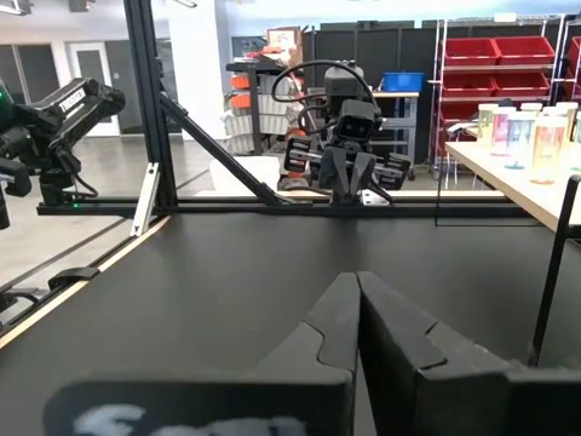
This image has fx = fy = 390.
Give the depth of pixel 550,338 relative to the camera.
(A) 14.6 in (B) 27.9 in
A
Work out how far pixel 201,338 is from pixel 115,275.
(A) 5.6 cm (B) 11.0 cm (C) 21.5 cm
C
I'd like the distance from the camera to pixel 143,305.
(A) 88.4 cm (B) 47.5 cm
B
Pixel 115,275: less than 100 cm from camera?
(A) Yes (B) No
A
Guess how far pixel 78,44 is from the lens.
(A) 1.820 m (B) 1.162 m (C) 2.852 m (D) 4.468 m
D
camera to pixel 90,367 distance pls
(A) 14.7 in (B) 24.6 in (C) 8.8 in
A
